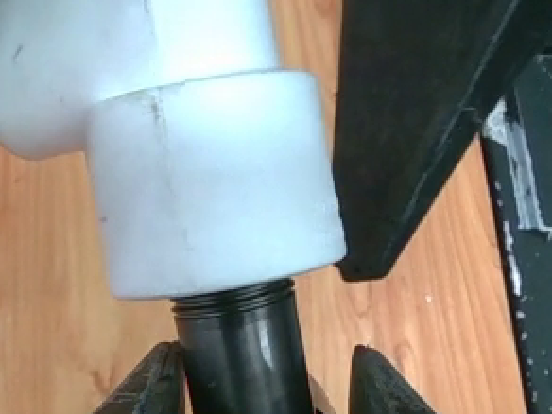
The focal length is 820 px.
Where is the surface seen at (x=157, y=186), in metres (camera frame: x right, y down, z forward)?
(-0.016, -0.003, 0.110)

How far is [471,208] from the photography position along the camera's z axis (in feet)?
1.411

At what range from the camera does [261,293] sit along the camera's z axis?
0.380ft

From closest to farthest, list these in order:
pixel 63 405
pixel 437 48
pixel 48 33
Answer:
pixel 48 33, pixel 437 48, pixel 63 405

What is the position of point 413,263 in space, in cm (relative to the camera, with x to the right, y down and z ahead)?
(7.0, 3.0, 41.8)

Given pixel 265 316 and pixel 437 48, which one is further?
pixel 437 48

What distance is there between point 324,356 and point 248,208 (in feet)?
0.979

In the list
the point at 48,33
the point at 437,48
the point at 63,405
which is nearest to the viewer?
the point at 48,33

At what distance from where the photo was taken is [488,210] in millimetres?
429

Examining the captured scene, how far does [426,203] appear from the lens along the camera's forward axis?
148mm

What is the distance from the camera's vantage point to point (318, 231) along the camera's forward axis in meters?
0.116

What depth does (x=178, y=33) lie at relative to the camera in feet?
0.368

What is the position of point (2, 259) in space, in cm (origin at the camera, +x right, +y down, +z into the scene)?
(-13.9, 2.7, 41.4)

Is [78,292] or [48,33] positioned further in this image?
[78,292]

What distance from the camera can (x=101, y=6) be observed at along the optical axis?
112 millimetres

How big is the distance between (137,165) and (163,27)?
0.019 metres

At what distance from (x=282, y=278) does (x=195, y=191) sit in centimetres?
1.9

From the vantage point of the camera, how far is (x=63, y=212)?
42.5cm

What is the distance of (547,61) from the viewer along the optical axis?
0.461 metres

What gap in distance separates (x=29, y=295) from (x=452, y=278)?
214mm

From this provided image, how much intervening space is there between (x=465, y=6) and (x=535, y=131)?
0.325m
